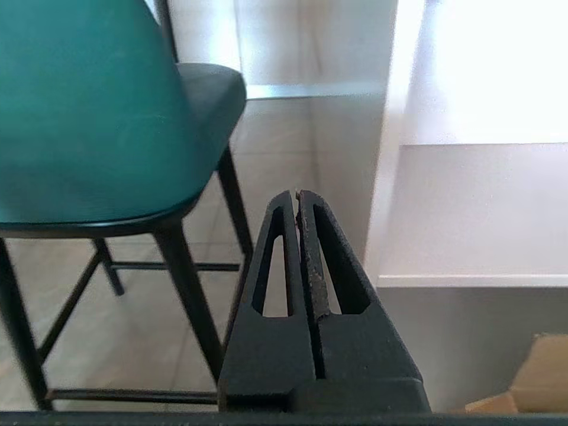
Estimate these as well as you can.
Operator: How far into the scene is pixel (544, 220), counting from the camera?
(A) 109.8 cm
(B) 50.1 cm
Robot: B
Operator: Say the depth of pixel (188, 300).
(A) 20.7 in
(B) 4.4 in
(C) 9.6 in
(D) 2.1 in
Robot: A
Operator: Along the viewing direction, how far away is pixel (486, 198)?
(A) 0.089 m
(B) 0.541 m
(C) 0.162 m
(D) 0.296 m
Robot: B
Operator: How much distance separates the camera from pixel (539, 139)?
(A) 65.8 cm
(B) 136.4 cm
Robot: A
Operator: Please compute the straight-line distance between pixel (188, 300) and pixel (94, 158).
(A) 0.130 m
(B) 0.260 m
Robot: B
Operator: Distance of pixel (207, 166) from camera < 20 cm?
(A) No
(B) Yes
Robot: A
